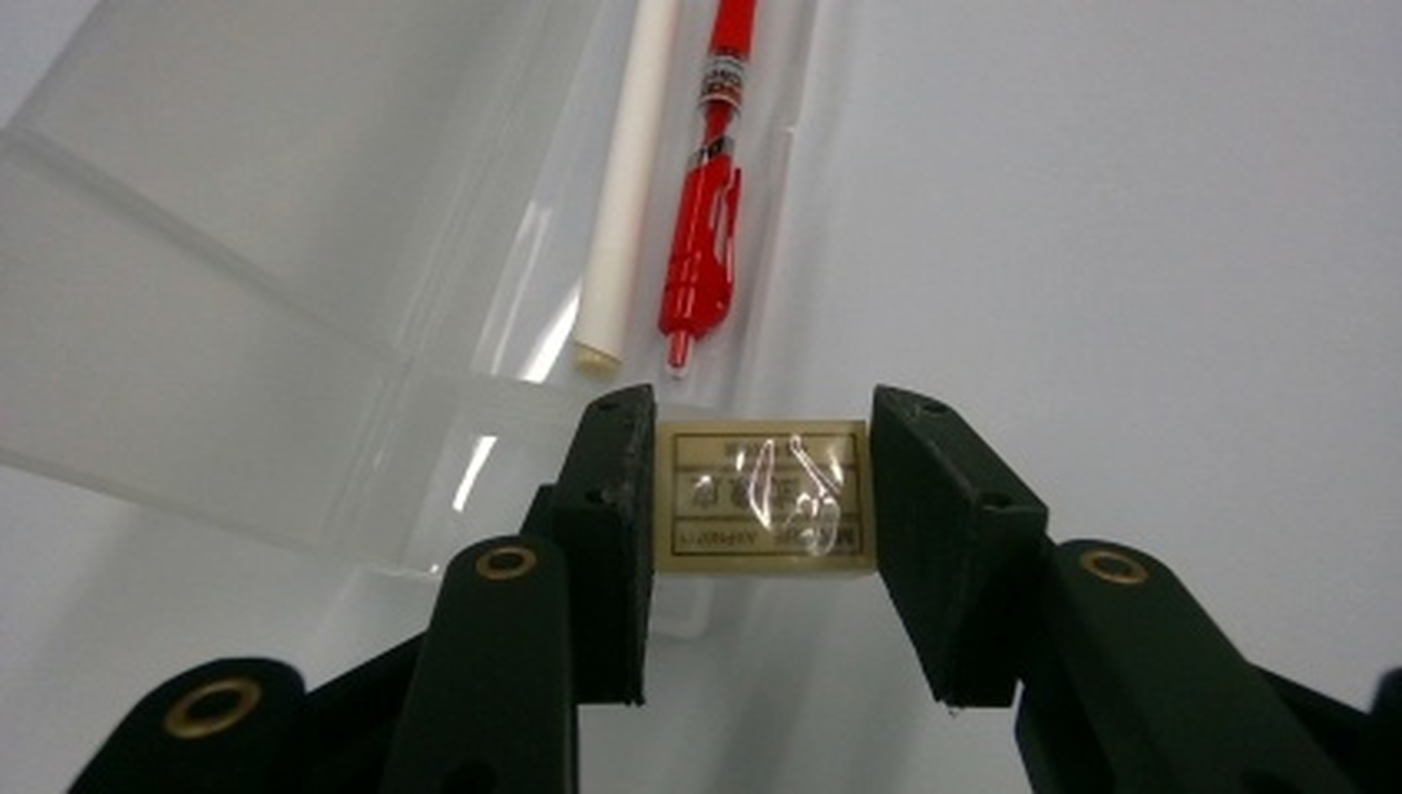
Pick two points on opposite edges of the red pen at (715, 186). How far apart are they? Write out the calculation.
Physical size ≈ 1.3 cm
Edges: (686, 183), (738, 189)
Size in pixels = √((738 − 686)² + (189 − 183)²) = 52 px
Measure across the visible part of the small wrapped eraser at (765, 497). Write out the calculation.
Physical size ≈ 2.0 cm
Edges: (765, 421), (765, 570)
Size in pixels = 570 − 421 = 149 px
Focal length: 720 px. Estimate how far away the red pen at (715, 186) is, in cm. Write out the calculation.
Distance = focal length × physical size ÷ size in pixels = 720 × 1.3 ÷ 52 = 18.0 cm
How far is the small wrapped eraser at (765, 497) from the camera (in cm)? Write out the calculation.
Distance = focal length × physical size ÷ size in pixels = 720 × 2.0 ÷ 149 = 9.7 cm
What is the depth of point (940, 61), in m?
0.20
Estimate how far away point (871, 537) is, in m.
0.10
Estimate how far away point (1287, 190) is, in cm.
17.6
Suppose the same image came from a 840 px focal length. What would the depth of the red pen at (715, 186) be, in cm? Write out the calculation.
Distance = focal length × physical size ÷ size in pixels = 840 × 1.3 ÷ 52 = 21.0 cm
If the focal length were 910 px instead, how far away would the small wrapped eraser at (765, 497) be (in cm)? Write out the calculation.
Distance = focal length × physical size ÷ size in pixels = 910 × 2.0 ÷ 149 = 12.2 cm
